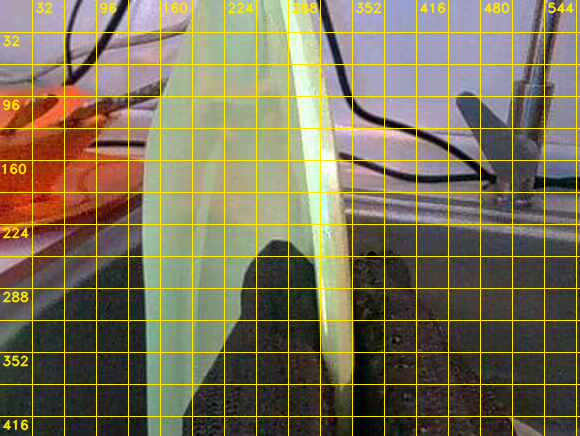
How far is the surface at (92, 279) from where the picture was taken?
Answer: 30.4 cm.
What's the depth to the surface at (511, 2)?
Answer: 42.3 cm.
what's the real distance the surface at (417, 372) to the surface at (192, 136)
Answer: 14.0 cm.
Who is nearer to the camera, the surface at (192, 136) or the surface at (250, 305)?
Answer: The surface at (250, 305).
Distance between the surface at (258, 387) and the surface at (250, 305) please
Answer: 1.6 cm.
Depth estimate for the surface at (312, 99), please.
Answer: 8.2 cm.
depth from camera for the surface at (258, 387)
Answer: 6.3 cm.
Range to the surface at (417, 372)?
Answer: 6.5 cm.
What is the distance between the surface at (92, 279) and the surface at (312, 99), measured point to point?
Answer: 25.2 cm.
